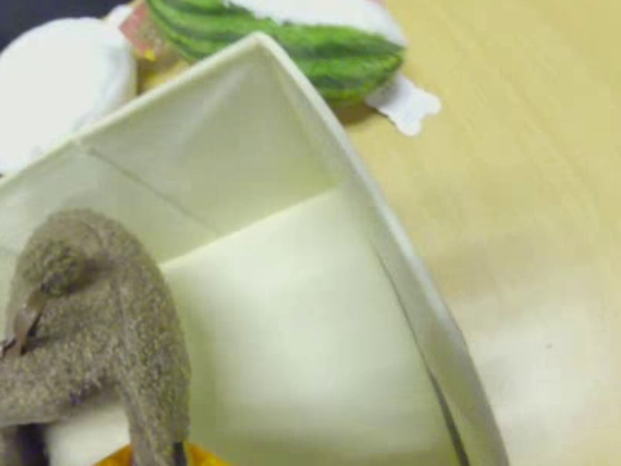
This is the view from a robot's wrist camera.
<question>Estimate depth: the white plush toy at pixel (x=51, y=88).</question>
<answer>12.5 inches</answer>
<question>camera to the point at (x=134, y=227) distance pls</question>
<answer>11.0 inches</answer>
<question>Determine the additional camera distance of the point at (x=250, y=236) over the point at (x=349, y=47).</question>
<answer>2.0 inches</answer>
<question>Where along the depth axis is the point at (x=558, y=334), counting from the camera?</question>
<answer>10.1 inches</answer>
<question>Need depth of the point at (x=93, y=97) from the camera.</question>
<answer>12.8 inches</answer>
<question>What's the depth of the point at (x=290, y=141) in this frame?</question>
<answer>10.0 inches</answer>
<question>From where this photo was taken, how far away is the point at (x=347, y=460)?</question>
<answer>9.9 inches</answer>
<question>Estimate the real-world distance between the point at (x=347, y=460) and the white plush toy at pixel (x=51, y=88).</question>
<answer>13.8 inches</answer>
